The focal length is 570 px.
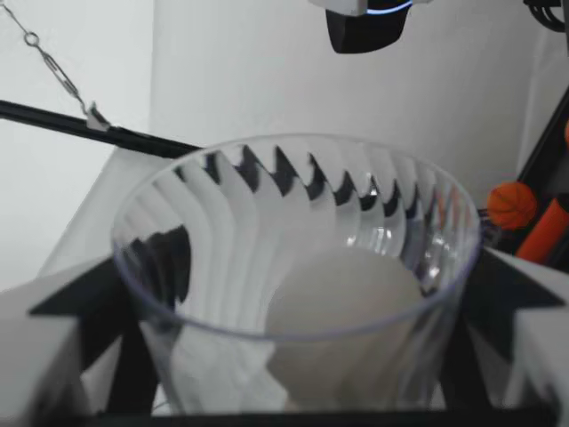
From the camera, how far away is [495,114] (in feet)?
2.813

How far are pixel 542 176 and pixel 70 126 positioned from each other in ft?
2.172

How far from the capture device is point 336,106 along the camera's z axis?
2.769 feet

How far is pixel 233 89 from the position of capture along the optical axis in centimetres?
82.9

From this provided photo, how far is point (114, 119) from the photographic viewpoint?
829 mm

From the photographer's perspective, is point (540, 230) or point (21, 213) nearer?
point (540, 230)

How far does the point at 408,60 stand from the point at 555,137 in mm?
234

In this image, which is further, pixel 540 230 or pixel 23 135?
pixel 23 135

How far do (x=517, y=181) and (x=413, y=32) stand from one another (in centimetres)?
26.3

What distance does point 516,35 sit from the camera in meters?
0.838

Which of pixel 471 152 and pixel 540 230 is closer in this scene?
pixel 540 230

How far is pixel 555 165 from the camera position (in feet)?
2.444

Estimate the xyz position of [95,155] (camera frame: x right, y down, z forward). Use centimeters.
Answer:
(-32.2, -8.6, 88.3)

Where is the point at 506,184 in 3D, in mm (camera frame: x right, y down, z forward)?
(279, -35, 775)

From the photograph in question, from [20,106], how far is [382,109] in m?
0.525

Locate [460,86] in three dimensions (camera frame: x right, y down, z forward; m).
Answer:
(0.237, -0.185, 0.847)

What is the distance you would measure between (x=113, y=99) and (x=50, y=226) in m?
0.244

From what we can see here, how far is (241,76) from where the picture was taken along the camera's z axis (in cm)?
82.5

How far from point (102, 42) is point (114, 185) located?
0.674 feet

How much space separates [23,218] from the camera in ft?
2.971

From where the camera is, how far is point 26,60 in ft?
2.658
